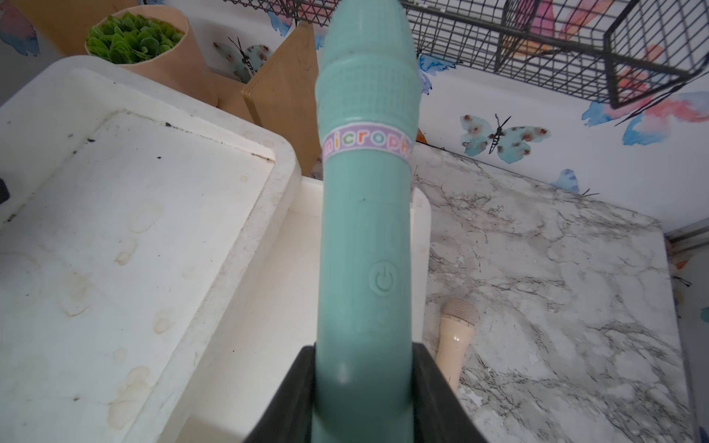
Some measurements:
far object point (523, 307) vs point (257, 111)	point (523, 307)
point (501, 217) depth (from camera) (m)	0.465
estimated 3D distance, point (559, 319) to point (476, 99) (m)	0.366
range to point (559, 319) (m)	0.394
point (608, 330) camera distance (m)	0.389
point (257, 111) to point (608, 330) straight line (m)	0.594
farther from viewpoint point (297, 53) vs point (476, 99)	point (476, 99)
point (297, 53) to point (501, 217) straight line (m)	0.426
